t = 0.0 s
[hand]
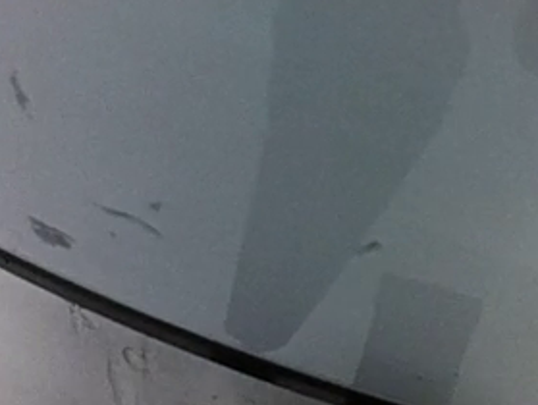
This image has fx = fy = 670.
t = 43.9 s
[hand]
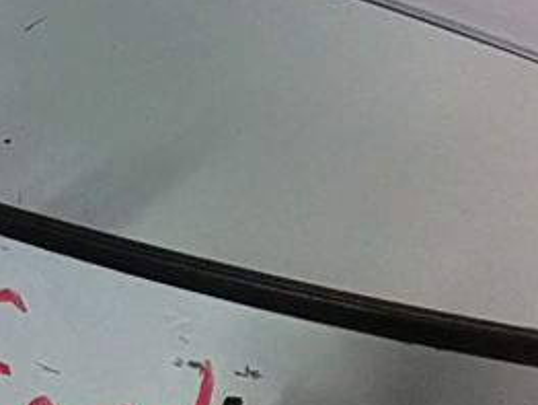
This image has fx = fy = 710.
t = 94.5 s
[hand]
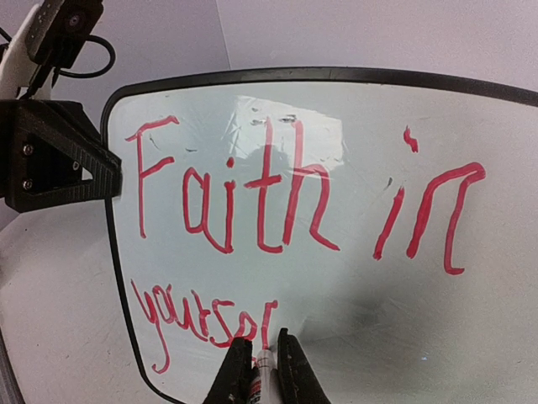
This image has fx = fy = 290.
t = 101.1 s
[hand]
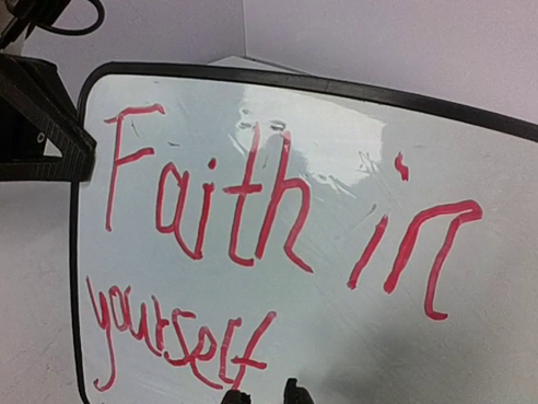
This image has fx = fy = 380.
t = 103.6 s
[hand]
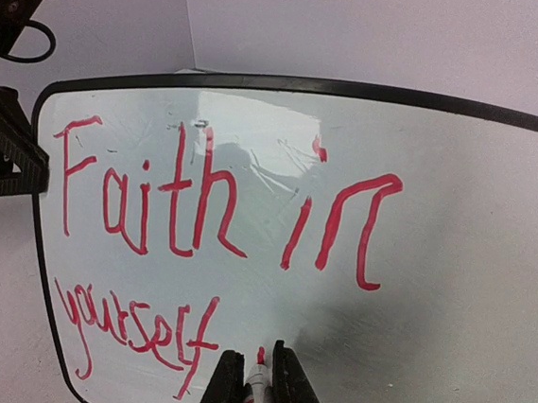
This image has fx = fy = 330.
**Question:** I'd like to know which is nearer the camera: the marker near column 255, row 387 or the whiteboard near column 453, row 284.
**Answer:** marker

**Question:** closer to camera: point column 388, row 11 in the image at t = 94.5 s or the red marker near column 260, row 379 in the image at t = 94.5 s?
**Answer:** red marker near column 260, row 379 in the image at t = 94.5 s

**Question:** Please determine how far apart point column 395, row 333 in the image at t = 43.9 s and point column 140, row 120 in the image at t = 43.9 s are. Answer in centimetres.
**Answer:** 38.0

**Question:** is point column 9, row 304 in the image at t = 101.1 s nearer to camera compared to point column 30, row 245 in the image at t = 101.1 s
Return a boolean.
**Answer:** true

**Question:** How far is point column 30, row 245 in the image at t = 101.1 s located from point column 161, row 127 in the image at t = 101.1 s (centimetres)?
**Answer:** 30.7

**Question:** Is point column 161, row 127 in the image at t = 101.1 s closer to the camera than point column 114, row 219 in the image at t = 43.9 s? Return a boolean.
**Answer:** true

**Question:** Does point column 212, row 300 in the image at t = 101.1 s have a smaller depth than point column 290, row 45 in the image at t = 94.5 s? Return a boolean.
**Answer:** true

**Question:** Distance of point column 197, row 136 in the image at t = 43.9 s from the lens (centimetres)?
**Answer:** 46.7

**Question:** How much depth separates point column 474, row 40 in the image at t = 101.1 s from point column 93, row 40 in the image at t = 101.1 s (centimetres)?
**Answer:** 10.5

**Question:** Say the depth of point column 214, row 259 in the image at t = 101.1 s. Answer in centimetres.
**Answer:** 14.2

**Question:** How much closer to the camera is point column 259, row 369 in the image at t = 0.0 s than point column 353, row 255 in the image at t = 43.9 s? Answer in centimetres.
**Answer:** 29.1

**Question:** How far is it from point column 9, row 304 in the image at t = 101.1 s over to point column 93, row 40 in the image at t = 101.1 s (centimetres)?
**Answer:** 46.6

